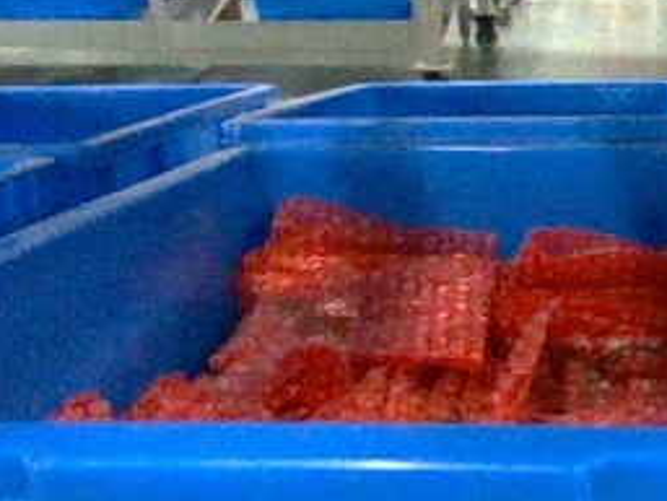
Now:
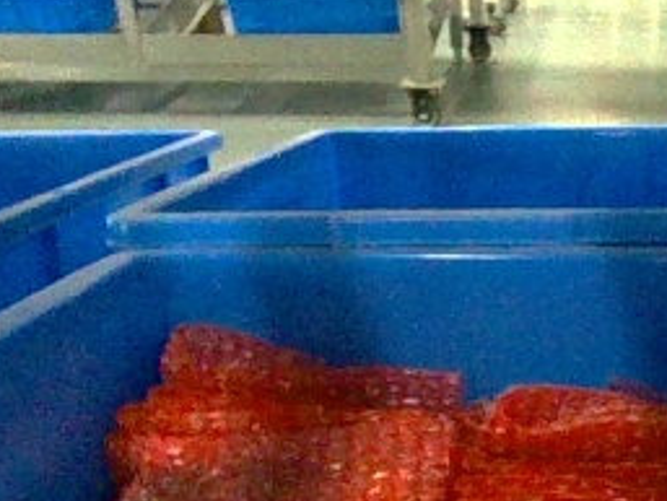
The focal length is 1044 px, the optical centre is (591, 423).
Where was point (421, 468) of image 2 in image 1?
[473, 284]
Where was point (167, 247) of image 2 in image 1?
[271, 143]
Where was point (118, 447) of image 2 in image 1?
[242, 280]
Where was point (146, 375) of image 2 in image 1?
[259, 233]
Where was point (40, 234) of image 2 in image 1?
[151, 149]
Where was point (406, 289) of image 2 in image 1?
[453, 174]
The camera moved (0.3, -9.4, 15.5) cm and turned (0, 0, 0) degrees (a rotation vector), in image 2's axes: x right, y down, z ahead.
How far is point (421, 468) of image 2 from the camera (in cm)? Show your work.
Match in image 1: (473, 284)
Lens distortion: small
Corrected for the turn = (473, 284) rotated by (0, 0, 0) degrees = (473, 284)
Shift in y = 284 - 468 = -184 px
Pixels from centre = 284 - 423 = -139 px
Depth = (focal length × move down - pixels from centre × move ahead) / shift = (1044 × (-9.4) - (-139) × 15.5) / (-184) = (-9813.6 - (-2154.5)) / (-184) = -7659.1 / (-184) = 41.6 cm
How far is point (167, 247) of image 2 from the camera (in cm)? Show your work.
Match in image 1: (271, 143)
Lens distortion: small
Corrected for the turn = (271, 143) rotated by (0, 0, 0) degrees = (271, 143)
Shift in x = 271 - 167 = 104 px
Pixels from centre = 271 - 591 = -320 px
Depth = (focal length × move right - pixels from centre × move ahead) / shift = (1044 × 0.3 - (-320) × 15.5) / 104 = (313.2 - (-4960)) / 104 = 5273.2 / 104 = 50.7 cm
